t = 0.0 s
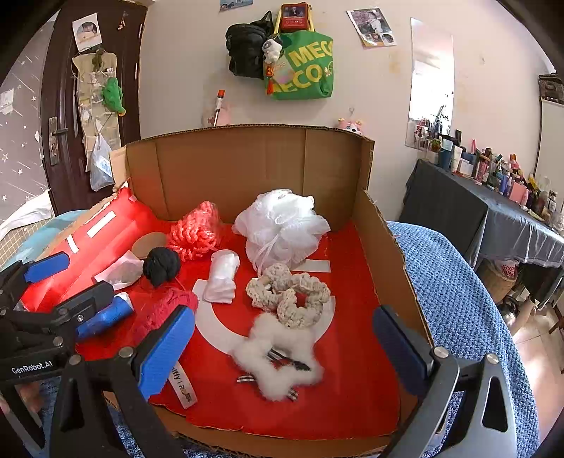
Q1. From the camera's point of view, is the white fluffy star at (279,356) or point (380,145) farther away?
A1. Point (380,145).

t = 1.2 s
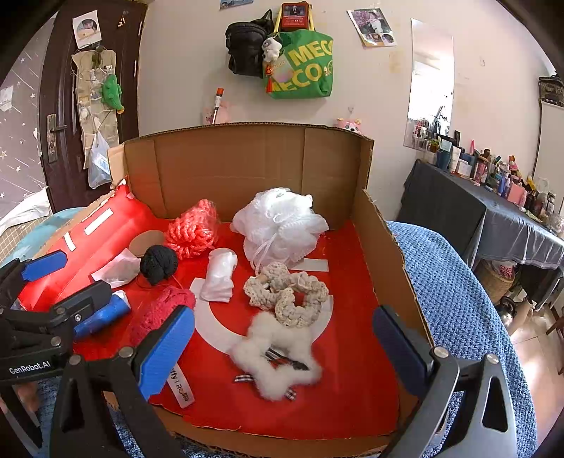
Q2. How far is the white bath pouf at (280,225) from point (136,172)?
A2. 256 millimeters.

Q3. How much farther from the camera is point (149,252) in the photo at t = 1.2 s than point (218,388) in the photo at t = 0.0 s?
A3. 58 millimeters.

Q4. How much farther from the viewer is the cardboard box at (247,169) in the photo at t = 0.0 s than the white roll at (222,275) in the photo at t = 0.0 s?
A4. 71 millimeters.

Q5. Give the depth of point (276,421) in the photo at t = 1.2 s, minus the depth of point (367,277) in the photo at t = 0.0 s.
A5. -86 millimeters.

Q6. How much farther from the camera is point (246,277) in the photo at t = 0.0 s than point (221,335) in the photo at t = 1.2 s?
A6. 60 millimeters.

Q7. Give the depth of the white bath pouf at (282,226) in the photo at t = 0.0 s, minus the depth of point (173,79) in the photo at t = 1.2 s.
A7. -715 millimeters.

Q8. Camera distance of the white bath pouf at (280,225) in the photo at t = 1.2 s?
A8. 210 millimeters.

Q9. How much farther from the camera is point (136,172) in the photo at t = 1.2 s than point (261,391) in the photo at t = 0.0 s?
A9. 156 millimeters.

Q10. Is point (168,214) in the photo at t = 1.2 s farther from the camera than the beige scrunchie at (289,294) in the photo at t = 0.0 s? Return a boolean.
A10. True

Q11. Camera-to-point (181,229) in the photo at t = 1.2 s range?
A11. 202 millimeters.

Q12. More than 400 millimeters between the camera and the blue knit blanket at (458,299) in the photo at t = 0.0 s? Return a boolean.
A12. False

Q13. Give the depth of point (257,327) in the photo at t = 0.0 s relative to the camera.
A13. 145 millimeters.

